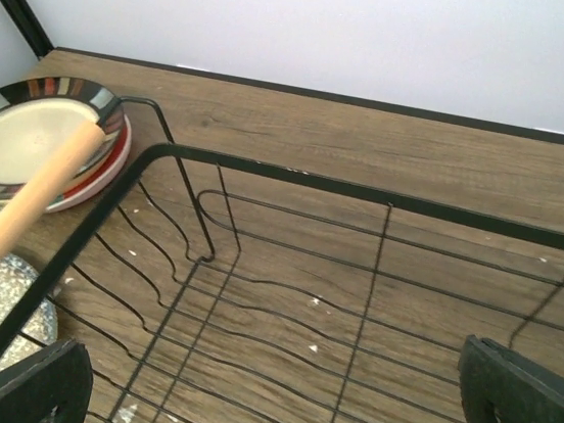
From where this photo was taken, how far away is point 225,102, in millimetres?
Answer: around 575 millimetres
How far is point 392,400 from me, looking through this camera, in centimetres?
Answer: around 33.2 centimetres
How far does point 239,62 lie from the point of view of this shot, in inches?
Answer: around 23.9 inches
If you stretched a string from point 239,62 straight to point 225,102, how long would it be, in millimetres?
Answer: around 77 millimetres
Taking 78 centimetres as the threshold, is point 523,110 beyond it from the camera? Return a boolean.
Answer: false
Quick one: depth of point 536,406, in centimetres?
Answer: around 6.8 centimetres
